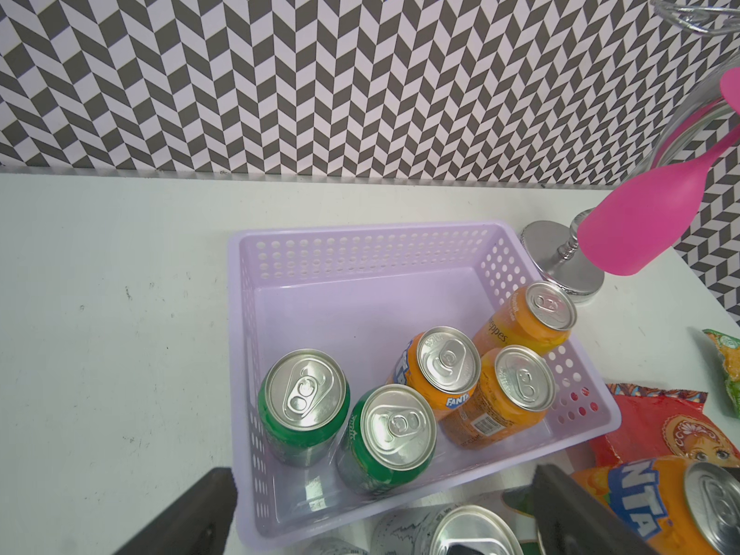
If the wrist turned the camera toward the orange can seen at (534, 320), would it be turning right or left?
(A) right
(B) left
(A)

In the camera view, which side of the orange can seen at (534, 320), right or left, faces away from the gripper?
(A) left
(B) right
(B)

